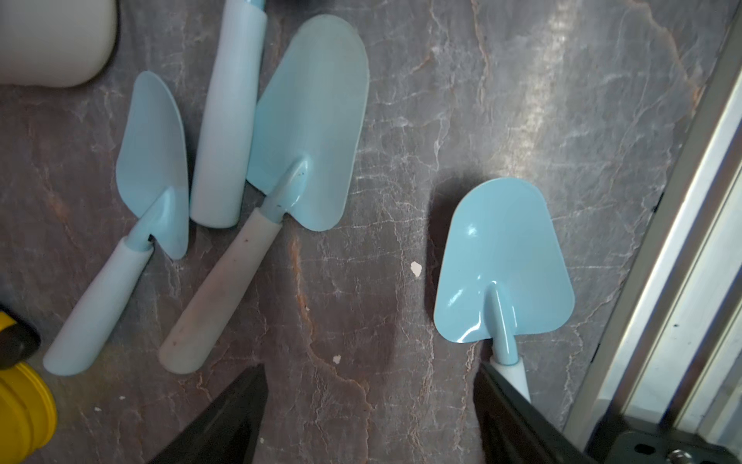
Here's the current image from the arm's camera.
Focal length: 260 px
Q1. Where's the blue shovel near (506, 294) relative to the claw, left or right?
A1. right

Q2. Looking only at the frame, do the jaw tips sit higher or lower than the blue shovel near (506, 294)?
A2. lower

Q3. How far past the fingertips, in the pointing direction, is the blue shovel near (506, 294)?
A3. 0.054 m

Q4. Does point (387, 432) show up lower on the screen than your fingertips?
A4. yes

